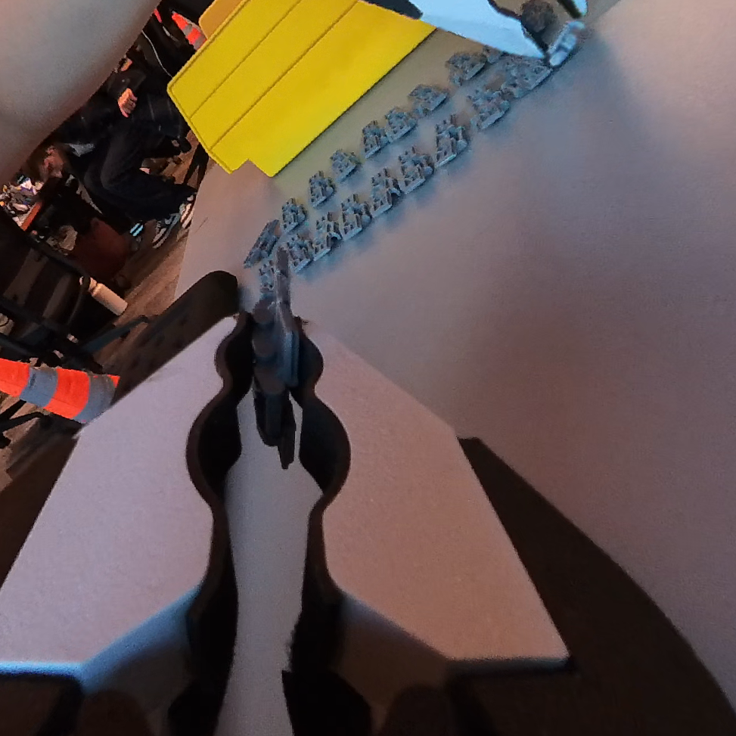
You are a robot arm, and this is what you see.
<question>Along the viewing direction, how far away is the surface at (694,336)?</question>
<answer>16.7 centimetres</answer>
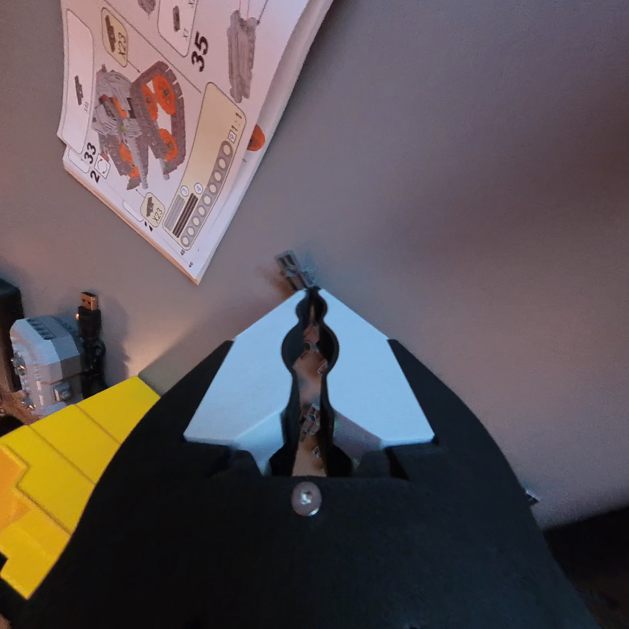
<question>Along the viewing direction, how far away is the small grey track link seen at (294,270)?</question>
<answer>15.3 centimetres</answer>
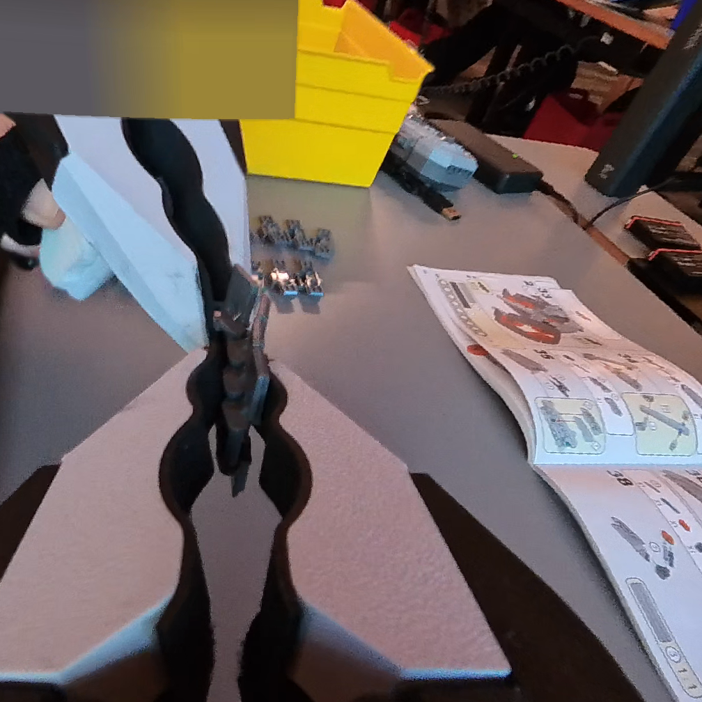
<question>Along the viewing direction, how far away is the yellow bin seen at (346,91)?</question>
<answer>45.8 centimetres</answer>
